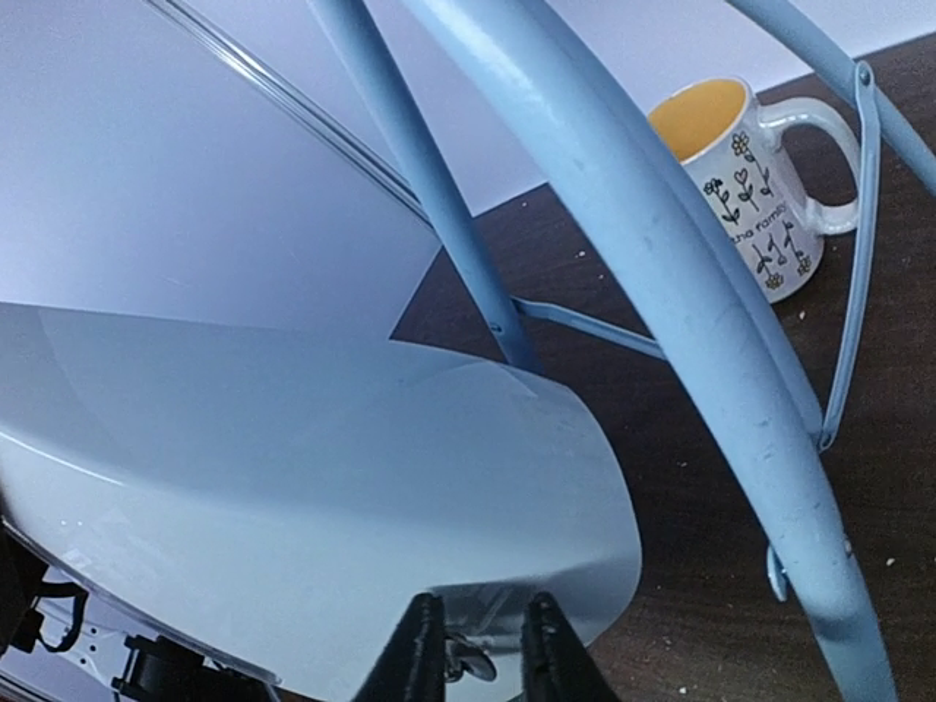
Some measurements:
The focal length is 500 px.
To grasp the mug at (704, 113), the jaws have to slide right.
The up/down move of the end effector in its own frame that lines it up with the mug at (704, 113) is 0.114 meters up.
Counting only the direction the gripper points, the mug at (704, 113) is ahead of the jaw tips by 0.227 meters.
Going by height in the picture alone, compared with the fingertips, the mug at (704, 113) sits higher.
